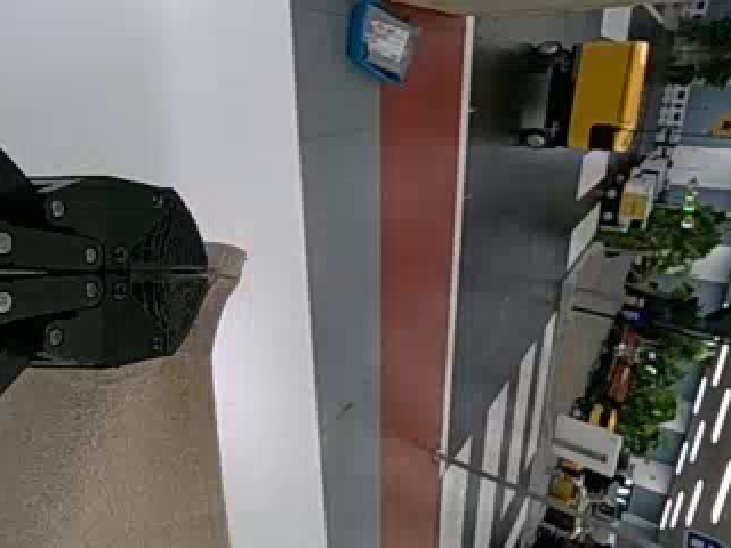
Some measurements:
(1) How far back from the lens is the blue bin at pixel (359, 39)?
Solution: 176.9 cm
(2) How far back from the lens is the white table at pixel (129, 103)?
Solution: 36.6 cm
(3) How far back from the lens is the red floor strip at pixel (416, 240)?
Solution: 267.7 cm
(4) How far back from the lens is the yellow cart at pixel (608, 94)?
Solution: 331.0 cm
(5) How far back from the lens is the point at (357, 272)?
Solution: 224.0 cm
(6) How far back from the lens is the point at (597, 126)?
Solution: 340.5 cm
